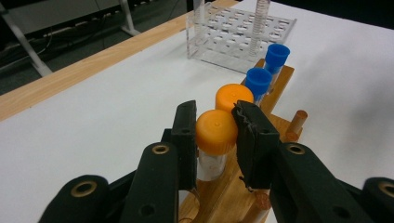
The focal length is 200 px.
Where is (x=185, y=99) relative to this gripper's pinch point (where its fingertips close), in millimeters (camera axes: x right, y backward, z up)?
(-26, -180, 25)

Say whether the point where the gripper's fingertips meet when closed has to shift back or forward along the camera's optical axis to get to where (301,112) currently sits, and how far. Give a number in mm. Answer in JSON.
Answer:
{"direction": "forward", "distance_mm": 61}

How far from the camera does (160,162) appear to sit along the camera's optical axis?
62mm

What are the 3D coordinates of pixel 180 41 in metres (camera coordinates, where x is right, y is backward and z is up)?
(-0.033, -0.409, 0.142)

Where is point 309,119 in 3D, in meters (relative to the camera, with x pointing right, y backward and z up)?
(0.148, -0.263, -0.011)

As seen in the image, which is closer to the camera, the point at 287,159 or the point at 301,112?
the point at 287,159

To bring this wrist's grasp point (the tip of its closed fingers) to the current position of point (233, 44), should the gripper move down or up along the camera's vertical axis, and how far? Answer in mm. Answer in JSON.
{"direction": "up", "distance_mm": 107}

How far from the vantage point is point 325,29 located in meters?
0.439

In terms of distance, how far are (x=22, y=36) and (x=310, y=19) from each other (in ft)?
5.119

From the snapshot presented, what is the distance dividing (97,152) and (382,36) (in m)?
0.563

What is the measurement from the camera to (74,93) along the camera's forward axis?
30.4 cm

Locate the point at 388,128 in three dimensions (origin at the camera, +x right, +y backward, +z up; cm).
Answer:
(24.2, -25.1, -2.1)

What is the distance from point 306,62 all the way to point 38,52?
6.047ft

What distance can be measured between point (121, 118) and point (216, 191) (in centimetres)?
19.2

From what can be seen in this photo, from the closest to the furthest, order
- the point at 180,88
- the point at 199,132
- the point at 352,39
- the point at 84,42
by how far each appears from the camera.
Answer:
the point at 199,132, the point at 180,88, the point at 352,39, the point at 84,42

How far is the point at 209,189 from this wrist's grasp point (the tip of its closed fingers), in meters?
0.038

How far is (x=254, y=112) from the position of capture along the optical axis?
0.088 metres

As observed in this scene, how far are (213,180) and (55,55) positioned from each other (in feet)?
6.031

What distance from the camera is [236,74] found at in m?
0.331

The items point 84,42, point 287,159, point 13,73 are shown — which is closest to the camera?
point 287,159

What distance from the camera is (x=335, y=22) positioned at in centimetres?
45.9

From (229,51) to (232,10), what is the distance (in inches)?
3.18

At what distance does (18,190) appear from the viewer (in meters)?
0.202

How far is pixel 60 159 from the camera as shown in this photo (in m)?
0.226

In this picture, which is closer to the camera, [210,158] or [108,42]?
[210,158]

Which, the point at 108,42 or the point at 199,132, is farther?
the point at 108,42

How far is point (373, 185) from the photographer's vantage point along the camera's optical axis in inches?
2.16
